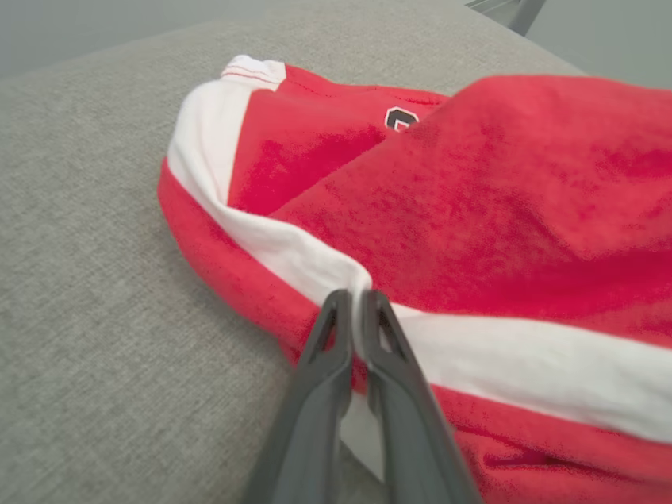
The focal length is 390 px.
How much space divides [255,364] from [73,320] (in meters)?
0.051

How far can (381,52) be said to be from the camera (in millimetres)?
283

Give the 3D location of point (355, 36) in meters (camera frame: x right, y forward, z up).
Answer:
(0.015, 0.291, 0.158)

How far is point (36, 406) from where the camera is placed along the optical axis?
95 mm

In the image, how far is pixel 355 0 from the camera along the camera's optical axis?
0.340m

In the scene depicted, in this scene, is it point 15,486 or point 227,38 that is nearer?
point 15,486

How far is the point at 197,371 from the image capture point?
110 millimetres

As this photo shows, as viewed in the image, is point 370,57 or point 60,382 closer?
point 60,382

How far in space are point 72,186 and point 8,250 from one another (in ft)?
0.104

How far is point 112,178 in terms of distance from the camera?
148 mm

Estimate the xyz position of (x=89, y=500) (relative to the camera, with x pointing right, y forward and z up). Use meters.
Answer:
(-0.055, 0.086, -0.056)

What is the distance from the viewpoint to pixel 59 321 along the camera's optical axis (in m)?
0.110

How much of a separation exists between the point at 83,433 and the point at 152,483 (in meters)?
0.021

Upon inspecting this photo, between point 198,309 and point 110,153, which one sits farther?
point 110,153

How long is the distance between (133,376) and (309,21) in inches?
10.82

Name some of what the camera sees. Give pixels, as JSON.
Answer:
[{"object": "garment", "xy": [574, 232]}]

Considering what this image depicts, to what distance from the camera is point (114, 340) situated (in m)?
0.110

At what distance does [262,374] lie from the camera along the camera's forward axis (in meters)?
0.115
